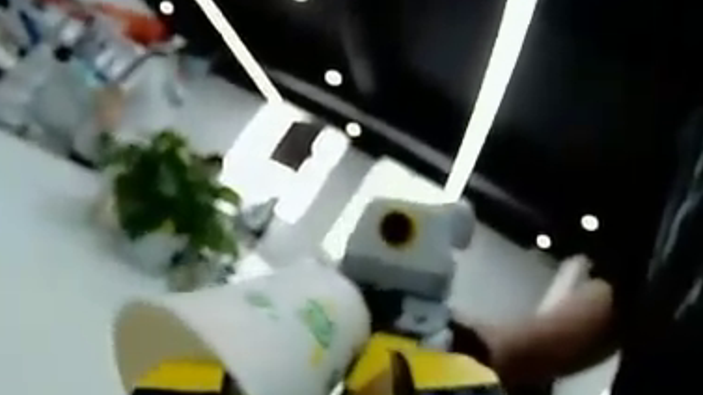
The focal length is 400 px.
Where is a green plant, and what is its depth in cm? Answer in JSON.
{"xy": [168, 190], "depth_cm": 79.6}
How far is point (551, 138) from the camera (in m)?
3.233
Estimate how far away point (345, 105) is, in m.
5.184
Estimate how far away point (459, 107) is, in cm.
378.1
